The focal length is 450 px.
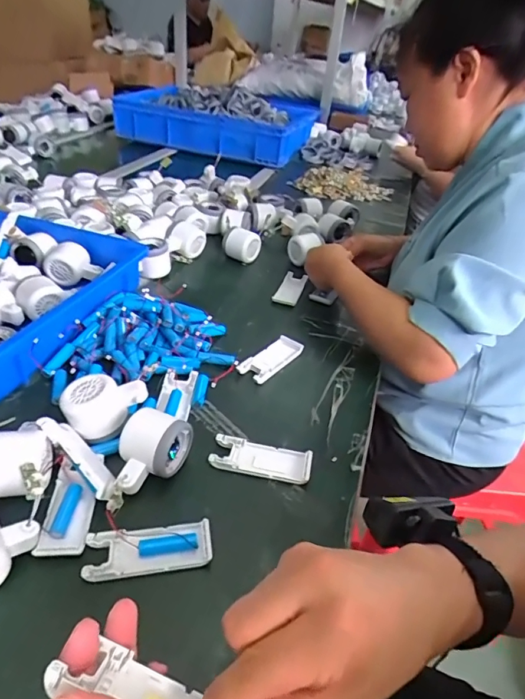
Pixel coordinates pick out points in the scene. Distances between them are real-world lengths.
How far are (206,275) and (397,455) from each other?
477 millimetres

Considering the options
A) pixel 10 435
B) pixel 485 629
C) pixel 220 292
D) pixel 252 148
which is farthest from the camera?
pixel 252 148

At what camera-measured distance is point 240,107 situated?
5.226 feet

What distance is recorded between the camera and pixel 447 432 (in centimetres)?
71.1

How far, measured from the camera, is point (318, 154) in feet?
5.325

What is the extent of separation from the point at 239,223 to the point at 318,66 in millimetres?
1713

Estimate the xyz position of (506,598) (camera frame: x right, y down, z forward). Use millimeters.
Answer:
(149, 152, 274)

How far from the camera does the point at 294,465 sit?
47.4 cm

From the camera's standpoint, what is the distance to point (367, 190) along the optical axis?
1323 mm

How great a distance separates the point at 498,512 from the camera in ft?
2.884

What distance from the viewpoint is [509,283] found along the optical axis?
51.3cm

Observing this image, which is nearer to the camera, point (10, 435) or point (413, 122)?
point (10, 435)

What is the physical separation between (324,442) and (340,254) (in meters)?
0.335

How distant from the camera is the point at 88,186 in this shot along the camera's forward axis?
102.0 centimetres

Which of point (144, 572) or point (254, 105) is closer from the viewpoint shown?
point (144, 572)

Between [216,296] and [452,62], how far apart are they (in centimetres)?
47.9

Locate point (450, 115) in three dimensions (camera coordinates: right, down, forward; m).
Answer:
(0.261, -0.325, 0.624)

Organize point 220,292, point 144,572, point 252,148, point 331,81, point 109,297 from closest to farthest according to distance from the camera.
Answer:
point 144,572 → point 109,297 → point 220,292 → point 252,148 → point 331,81

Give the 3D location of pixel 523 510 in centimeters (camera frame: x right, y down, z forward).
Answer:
(50.5, 31.2, 86.9)

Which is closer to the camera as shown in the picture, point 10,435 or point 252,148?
point 10,435

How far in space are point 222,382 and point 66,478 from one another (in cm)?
21.9

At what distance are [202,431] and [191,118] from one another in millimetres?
1279

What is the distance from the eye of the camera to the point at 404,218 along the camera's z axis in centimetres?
118.6
